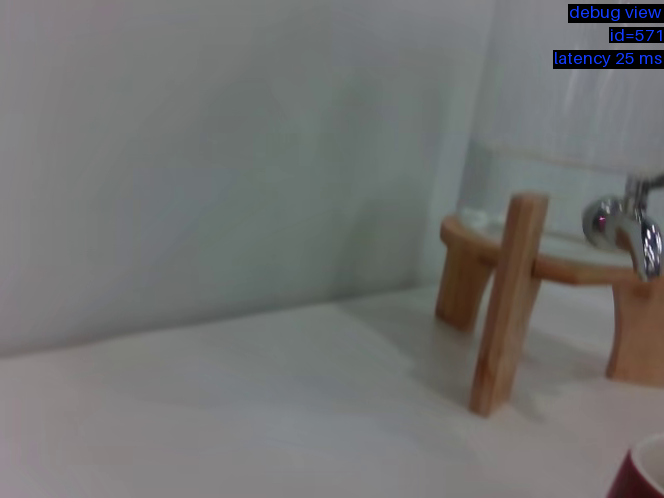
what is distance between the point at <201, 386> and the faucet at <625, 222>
Just about 267mm.
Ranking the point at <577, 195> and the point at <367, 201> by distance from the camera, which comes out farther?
The point at <367, 201> is the more distant one.
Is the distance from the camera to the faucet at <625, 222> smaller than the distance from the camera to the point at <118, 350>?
yes
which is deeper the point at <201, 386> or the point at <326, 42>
The point at <326, 42> is the farther one.
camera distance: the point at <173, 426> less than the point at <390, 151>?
yes
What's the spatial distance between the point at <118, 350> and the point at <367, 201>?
246mm or so.
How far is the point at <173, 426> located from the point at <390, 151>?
Estimated: 309mm.
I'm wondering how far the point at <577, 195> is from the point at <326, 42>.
Looks like 211mm.
